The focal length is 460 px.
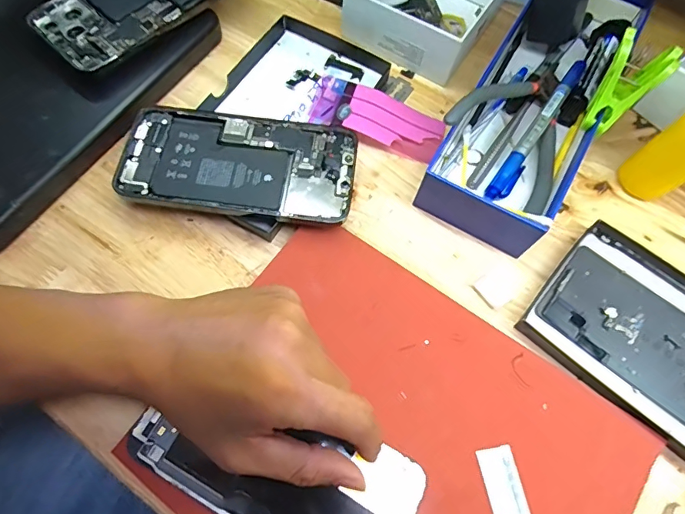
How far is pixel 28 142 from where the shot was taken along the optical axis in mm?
302

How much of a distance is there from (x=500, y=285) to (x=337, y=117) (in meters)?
0.165

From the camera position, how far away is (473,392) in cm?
28.1

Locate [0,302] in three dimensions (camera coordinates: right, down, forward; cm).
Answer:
(-18.4, 2.5, 23.4)

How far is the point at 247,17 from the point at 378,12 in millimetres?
111

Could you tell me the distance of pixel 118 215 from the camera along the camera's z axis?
1.043 ft

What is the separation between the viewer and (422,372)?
0.931ft

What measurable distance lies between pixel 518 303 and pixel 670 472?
0.121m

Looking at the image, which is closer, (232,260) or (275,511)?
(275,511)

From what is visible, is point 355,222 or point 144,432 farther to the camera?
point 355,222

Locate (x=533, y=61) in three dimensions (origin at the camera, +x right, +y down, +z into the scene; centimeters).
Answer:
(15.7, -16.2, 39.6)

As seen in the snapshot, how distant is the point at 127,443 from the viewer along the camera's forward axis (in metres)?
0.254

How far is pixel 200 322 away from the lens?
0.215 metres

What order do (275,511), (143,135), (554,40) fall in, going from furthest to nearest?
(554,40) → (143,135) → (275,511)

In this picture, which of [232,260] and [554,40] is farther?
[554,40]

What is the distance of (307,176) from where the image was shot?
0.313 metres

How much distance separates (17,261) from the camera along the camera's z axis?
29.9 cm

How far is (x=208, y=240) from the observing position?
313 mm

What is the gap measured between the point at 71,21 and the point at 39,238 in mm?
164

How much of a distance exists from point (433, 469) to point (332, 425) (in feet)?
0.325

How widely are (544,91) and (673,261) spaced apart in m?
0.150

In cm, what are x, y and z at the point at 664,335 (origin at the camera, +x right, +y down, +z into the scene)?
(20.2, 4.9, 30.7)

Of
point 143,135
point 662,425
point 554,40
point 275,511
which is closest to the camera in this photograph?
point 275,511
